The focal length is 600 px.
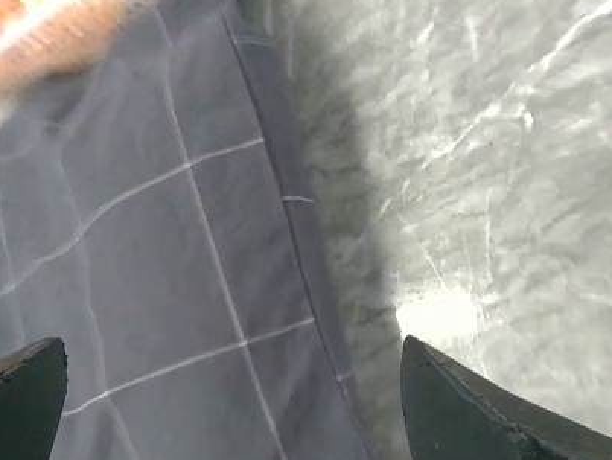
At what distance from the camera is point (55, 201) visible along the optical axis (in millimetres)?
367

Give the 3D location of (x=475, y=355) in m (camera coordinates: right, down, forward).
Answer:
(0.088, 0.066, 0.318)

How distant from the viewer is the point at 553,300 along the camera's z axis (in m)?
0.30

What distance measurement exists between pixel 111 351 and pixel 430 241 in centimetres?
18.6

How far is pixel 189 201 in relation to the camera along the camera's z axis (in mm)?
313

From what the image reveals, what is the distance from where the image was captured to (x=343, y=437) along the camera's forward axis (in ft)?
0.94

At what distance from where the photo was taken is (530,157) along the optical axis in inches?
12.75

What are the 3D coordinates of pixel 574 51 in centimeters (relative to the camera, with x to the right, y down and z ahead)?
(13.5, -9.0, 32.3)

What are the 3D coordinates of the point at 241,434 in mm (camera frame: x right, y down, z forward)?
(-32, 100, 284)

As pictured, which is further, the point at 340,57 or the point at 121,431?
the point at 340,57

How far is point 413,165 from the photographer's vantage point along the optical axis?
35.5 cm

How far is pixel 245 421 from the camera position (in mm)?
285

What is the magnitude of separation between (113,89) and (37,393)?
0.28 meters

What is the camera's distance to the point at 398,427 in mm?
331

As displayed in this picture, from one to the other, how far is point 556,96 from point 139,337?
0.25 metres

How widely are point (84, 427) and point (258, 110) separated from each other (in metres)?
0.20

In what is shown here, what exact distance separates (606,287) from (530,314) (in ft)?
0.12

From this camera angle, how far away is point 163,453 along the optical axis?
29.6 centimetres

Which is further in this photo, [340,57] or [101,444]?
[340,57]

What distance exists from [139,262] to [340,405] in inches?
5.09

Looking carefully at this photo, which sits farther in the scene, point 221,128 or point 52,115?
point 52,115
